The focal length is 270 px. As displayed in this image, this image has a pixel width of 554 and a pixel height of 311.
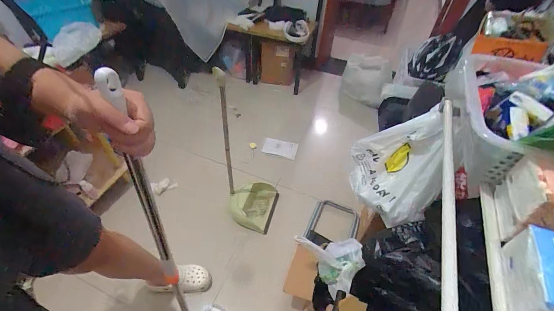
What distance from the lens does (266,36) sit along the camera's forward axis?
1.94m

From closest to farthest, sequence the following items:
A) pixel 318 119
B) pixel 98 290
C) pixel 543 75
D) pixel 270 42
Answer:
pixel 543 75, pixel 98 290, pixel 270 42, pixel 318 119

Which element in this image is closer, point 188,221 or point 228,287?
point 228,287

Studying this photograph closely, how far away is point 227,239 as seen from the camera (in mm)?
1410

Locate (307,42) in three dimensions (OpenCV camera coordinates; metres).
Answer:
(0.211, -0.798, 1.893)

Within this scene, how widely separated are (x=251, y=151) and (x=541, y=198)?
1.52m

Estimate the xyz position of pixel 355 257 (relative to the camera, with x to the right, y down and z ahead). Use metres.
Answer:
(0.280, 0.366, 0.965)

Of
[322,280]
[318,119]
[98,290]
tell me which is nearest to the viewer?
[322,280]

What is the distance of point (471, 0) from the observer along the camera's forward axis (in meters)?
1.46

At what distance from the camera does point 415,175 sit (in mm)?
630

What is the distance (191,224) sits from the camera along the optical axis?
146.8cm

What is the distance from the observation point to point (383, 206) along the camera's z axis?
650 millimetres

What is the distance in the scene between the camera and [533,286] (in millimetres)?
265

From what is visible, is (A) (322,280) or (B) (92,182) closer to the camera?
(A) (322,280)

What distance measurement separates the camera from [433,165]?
1.996 ft

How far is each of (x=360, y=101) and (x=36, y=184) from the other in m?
2.04

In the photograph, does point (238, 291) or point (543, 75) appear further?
point (238, 291)

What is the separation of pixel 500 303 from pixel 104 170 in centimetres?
154.6

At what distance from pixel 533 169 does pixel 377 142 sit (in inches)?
15.50

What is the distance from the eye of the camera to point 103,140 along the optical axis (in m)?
1.36

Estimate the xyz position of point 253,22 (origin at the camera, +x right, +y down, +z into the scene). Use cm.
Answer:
(-16.9, -95.5, 192.6)

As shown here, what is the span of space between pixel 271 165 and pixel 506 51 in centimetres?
128.8
